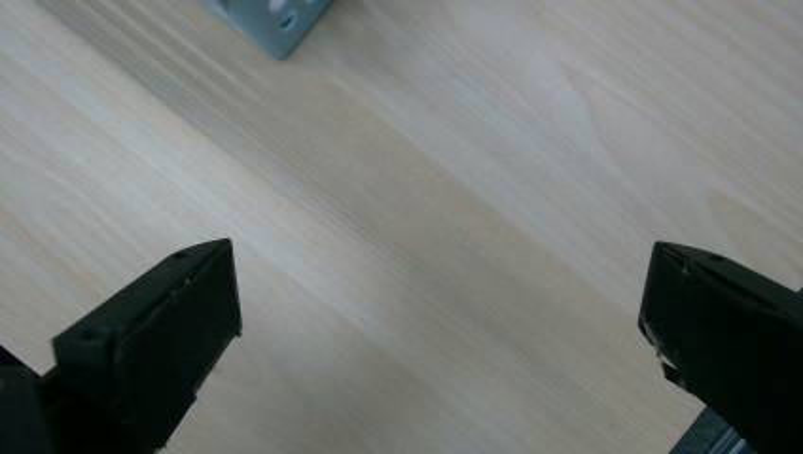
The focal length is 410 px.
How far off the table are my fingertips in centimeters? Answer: ~7.3 cm
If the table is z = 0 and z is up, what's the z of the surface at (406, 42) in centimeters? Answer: ~0.0 cm
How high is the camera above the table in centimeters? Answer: ~18.5 cm
